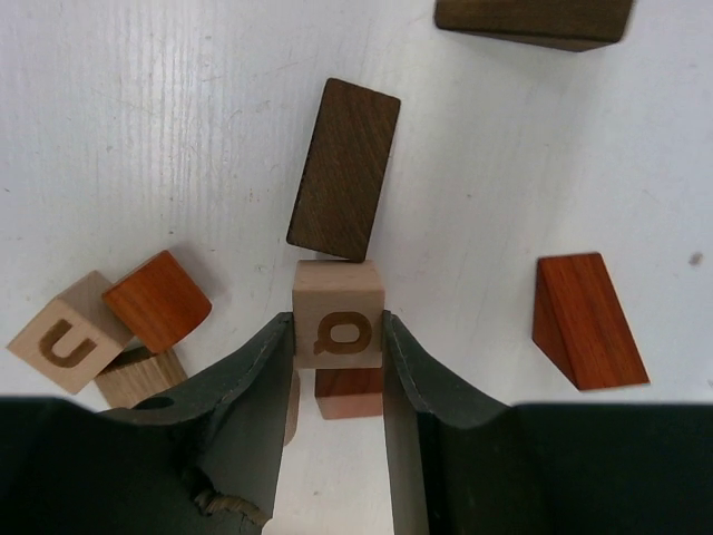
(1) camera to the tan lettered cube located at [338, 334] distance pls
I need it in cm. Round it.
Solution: Approx. 14 cm.
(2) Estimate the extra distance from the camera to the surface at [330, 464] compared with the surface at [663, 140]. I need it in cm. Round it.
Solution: Approx. 4 cm.
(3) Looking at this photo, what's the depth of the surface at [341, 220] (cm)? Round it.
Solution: Approx. 16 cm.
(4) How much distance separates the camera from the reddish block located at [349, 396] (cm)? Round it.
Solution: Approx. 16 cm.
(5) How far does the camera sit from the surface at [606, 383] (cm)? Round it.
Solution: Approx. 17 cm.
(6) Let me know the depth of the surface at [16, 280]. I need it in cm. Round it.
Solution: Approx. 18 cm.
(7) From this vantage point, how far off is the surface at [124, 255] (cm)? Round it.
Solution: Approx. 18 cm.
